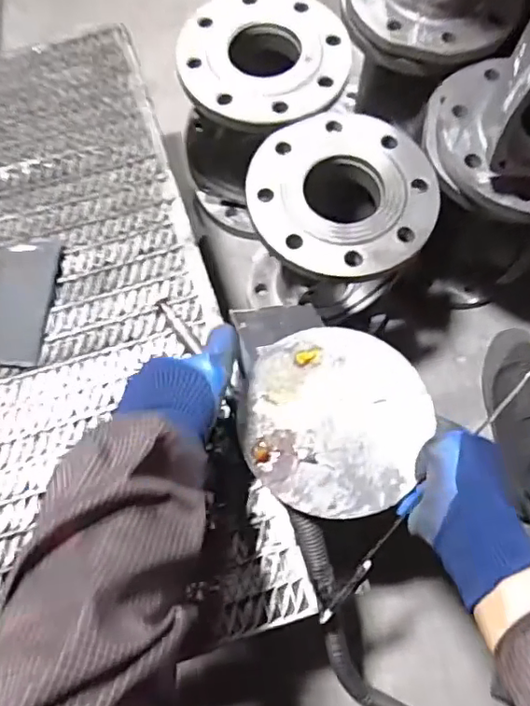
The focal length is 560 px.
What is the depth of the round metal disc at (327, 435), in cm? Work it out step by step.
Edge pixels: (244, 423), (436, 423)
Actual span: about 16.8 cm
Span in pixels = 436 - 244 = 192 px
Depth = focal length * actual span / span in pixels = 560 * 16.8 / 192 = 49.0 cm
